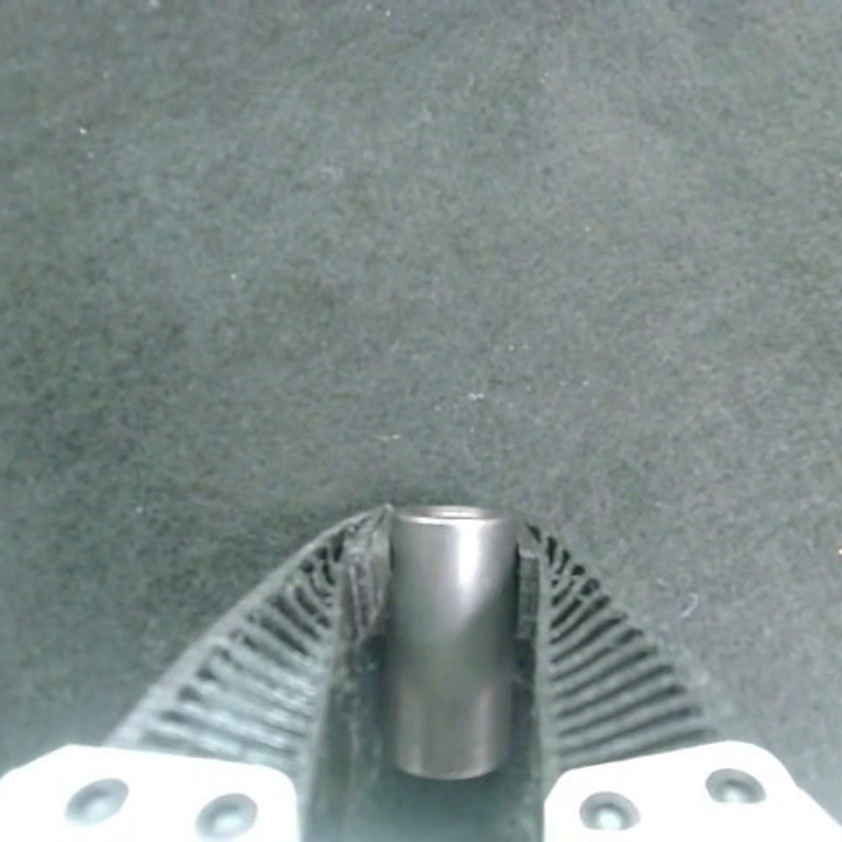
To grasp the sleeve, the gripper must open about 1.7 centimetres.
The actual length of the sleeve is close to 3.6 centimetres.
